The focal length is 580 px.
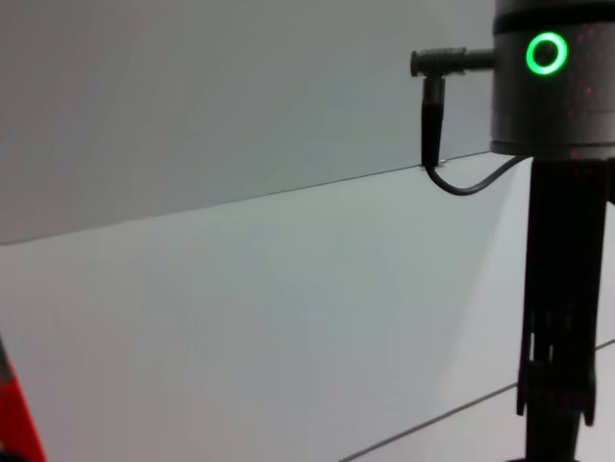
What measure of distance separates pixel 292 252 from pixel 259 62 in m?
0.21

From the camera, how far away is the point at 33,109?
539 mm

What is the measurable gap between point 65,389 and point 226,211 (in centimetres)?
27.2

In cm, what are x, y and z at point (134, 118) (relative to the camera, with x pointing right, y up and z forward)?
(-18.1, 11.4, 59.0)

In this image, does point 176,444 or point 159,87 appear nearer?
point 176,444

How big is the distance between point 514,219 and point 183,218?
429 mm

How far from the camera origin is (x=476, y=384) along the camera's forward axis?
0.58 metres

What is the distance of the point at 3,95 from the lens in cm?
51.9

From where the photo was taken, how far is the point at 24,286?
1.893 feet

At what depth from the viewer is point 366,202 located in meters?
0.75

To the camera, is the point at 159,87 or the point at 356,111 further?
the point at 356,111

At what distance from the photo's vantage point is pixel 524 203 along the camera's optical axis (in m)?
0.80

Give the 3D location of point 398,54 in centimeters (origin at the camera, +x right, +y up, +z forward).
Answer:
(10.1, 21.2, 69.8)

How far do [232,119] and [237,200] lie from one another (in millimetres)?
110

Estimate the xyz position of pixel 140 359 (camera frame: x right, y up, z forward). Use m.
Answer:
(-0.160, -0.118, 0.542)

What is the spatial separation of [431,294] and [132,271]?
0.33m

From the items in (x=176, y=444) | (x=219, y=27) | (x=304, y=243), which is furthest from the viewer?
(x=304, y=243)

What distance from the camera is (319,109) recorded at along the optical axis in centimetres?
69.1

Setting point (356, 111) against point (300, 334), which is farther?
point (356, 111)

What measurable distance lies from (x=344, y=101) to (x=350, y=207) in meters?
0.13

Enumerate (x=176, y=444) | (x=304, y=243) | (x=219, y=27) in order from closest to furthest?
(x=176, y=444)
(x=219, y=27)
(x=304, y=243)

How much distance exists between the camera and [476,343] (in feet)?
2.01

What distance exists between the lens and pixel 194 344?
562 millimetres
